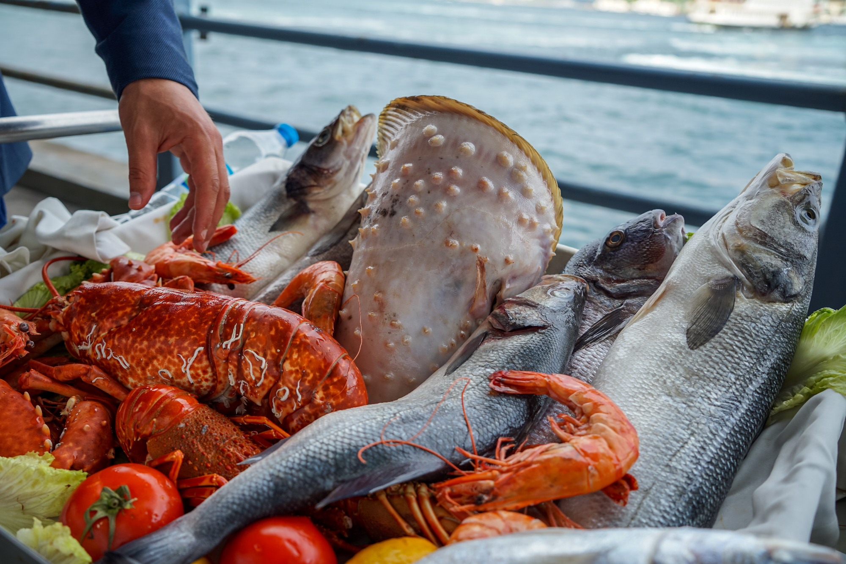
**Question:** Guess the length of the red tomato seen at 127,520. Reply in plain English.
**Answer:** 7.2 cm.

